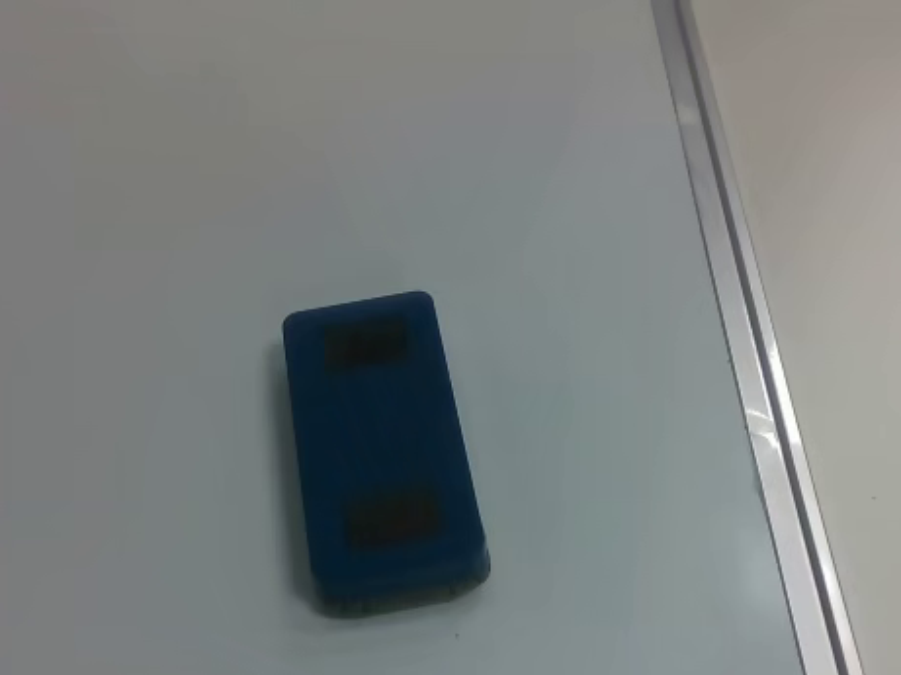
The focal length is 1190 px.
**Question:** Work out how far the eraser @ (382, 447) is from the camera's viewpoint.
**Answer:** 39.8 centimetres.

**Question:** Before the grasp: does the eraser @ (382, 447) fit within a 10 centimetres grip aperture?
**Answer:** Yes.

